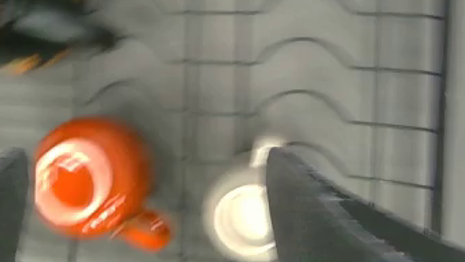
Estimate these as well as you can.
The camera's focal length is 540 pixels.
The beige mug sits 18.6 cm from the gripper's fingertips.
Looking down the gripper's axis, the fingertips are behind the small orange cup by 9.7 cm.
Horizontally, the small orange cup is offset from the gripper to the left.
